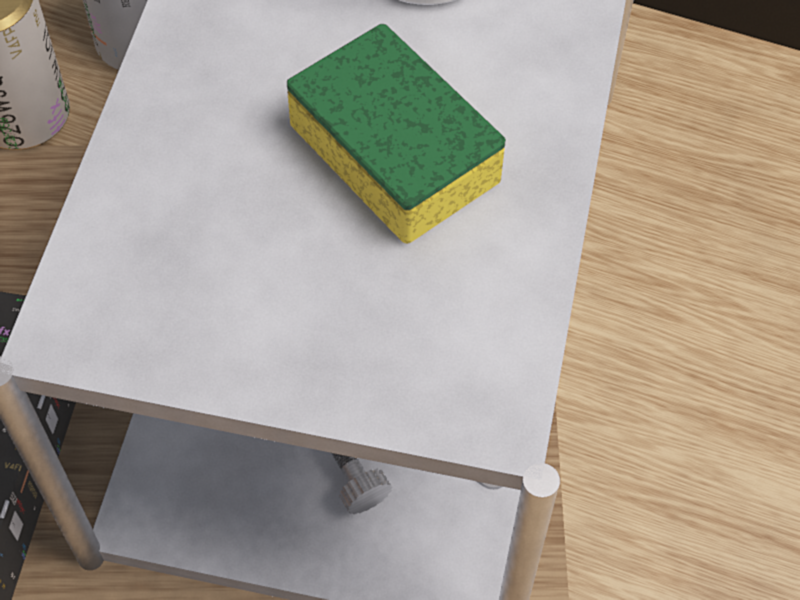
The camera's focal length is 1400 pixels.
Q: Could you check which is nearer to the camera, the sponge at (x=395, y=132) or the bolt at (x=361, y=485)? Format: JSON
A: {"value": "sponge"}
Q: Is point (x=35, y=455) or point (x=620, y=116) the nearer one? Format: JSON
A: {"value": "point (x=35, y=455)"}
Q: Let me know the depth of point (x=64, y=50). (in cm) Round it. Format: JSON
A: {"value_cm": 100}
